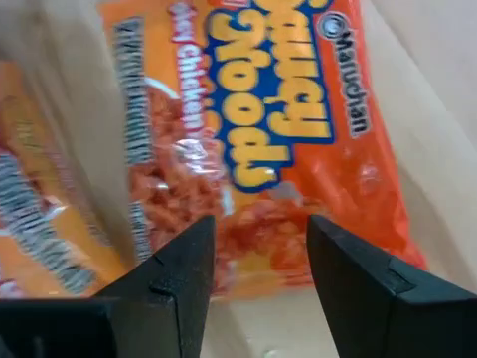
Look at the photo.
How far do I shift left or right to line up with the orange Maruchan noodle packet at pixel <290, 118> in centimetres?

1.0cm right

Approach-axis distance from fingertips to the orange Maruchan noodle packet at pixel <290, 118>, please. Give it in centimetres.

about 2.7cm

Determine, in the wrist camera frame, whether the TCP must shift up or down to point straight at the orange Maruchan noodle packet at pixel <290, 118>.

up

